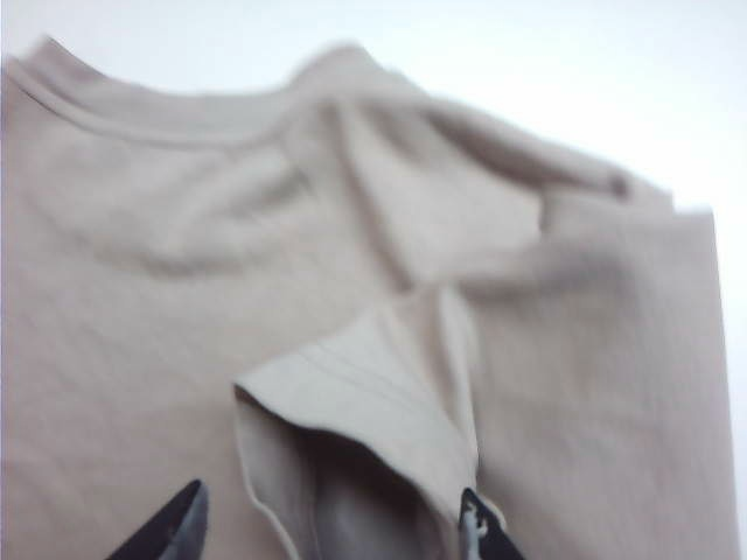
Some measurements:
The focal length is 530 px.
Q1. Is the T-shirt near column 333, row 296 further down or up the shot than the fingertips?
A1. The T-shirt near column 333, row 296 is further up in the shot.

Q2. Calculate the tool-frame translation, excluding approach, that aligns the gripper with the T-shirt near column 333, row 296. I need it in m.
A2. Move the gripper 0.011 meters left and 0.029 meters down.

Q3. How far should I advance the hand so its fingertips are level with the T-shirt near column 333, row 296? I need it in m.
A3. 0.104 meters ahead.

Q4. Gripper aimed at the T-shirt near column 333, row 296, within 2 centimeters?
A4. no

